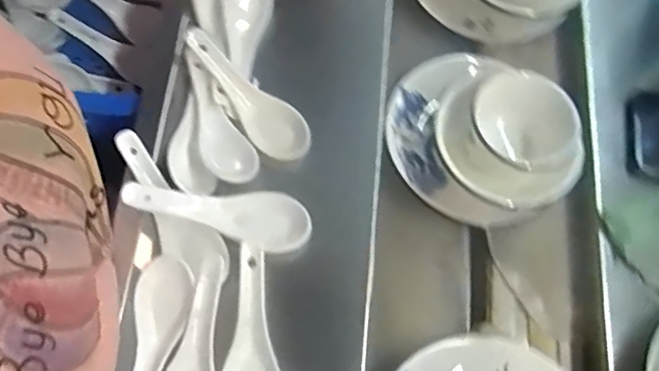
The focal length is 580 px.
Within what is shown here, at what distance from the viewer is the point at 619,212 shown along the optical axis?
447mm

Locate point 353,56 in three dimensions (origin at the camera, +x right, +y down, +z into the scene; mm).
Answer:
(26, -141, 645)

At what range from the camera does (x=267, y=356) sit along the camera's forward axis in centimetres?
37.8

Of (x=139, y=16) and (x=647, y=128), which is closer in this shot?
(x=647, y=128)

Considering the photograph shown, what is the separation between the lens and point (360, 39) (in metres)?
0.643

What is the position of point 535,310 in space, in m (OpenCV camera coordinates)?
(0.160, 0.097, 0.453)

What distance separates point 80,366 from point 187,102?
0.242 meters

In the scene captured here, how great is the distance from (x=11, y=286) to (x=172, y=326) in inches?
6.54

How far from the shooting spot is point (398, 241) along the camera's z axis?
1.455 ft

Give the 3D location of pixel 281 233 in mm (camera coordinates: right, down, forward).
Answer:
(-35, 35, 415)

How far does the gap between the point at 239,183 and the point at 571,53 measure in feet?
1.012

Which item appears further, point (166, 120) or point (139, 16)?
point (139, 16)

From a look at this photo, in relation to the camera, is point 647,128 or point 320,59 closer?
point 647,128

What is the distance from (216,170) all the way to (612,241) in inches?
11.90

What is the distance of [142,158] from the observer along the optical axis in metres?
0.414

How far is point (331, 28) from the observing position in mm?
656

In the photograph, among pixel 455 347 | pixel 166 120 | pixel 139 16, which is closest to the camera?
pixel 455 347

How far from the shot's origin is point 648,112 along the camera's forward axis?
1.603ft

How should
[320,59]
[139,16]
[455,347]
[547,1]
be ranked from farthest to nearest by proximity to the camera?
[320,59], [139,16], [547,1], [455,347]

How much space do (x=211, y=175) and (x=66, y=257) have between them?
162mm

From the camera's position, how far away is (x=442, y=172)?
1.566 feet

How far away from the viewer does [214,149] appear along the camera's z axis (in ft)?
1.425

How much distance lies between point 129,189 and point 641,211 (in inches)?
14.66
